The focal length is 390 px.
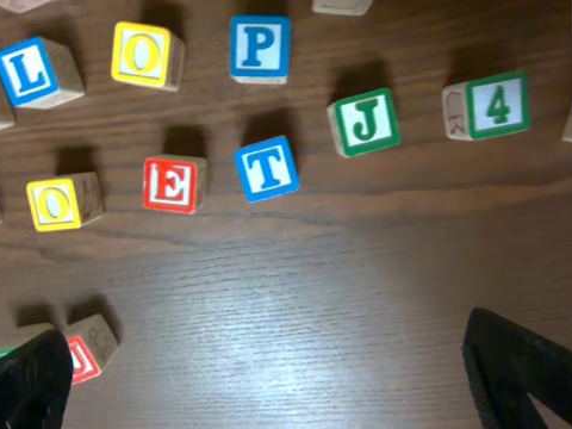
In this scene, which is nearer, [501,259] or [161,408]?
[501,259]

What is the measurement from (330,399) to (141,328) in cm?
14.3

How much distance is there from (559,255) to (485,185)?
0.217 feet

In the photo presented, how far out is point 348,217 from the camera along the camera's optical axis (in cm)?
24.8

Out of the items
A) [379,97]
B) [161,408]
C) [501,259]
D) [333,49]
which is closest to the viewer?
[379,97]

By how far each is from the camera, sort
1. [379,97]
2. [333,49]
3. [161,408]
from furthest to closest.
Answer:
[161,408] → [333,49] → [379,97]

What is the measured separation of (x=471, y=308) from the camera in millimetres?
261

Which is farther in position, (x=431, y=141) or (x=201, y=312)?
(x=201, y=312)

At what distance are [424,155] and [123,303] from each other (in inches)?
8.68

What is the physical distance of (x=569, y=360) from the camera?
0.071 meters

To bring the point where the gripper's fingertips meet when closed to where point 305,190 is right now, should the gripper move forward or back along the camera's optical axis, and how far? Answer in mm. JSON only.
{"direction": "forward", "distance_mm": 149}

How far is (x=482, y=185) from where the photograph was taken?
243 mm

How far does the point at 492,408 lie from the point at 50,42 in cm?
25.3

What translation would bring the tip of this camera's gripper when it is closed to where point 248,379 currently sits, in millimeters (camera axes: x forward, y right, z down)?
(179, -19, 83)

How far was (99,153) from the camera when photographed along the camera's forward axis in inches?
9.38

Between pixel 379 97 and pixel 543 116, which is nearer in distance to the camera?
pixel 379 97

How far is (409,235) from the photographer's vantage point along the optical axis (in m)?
0.250

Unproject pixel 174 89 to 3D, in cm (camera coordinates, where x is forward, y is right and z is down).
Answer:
(22.9, -6.8, -7.5)

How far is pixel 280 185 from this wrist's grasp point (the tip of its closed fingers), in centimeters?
12.8

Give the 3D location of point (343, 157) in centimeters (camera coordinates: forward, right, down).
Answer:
(23.9, 3.5, -3.5)

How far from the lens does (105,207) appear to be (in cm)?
24.6

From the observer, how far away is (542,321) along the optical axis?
262 mm

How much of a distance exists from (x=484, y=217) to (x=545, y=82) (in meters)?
0.083

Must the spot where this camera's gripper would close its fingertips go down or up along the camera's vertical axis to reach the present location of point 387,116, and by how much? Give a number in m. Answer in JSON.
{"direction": "up", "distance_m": 0.085}

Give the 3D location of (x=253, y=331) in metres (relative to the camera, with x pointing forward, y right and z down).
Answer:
(0.265, -0.023, 0.081)

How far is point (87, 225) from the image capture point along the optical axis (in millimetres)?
249

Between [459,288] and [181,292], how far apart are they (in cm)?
18.3
